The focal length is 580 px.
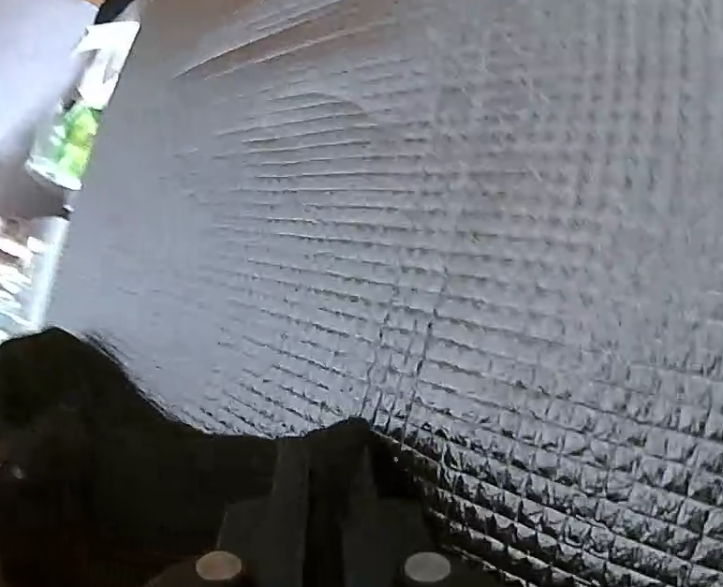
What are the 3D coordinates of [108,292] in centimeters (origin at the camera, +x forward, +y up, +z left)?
(28.8, 0.1, 13.7)

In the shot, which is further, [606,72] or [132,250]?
[132,250]

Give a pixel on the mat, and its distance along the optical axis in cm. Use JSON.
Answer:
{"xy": [614, 207], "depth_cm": 10.2}

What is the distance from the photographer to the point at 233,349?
0.18 m

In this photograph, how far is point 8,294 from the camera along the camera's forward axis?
1.01 meters

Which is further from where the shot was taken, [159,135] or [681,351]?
[159,135]

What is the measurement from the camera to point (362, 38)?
0.18m

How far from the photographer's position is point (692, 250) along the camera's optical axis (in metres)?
0.09

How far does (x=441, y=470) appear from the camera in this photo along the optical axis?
0.12 meters

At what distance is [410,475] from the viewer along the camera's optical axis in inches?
4.84

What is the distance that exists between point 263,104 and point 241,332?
0.09m

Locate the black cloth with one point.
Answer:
[109,441]

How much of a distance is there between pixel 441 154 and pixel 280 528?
0.10m

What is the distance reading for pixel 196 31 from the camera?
303mm

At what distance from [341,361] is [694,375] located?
8.8cm

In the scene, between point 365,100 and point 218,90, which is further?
point 218,90

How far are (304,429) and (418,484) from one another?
0.04m

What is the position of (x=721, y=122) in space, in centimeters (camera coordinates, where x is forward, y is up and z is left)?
(8.8, 3.2, -6.8)

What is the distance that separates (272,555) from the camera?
8.1cm
